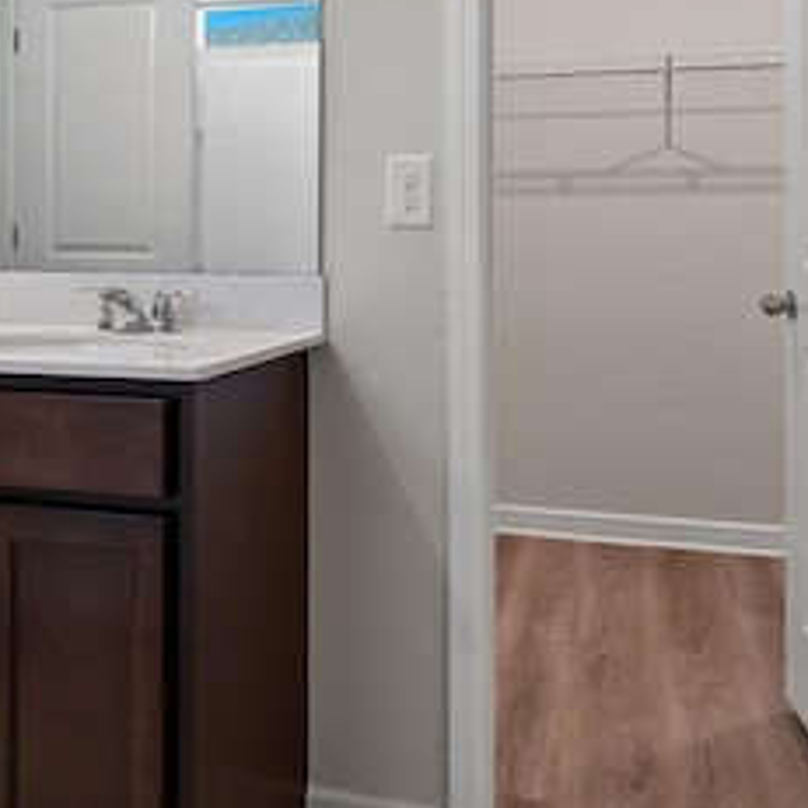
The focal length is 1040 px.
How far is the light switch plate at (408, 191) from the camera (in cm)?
172.9
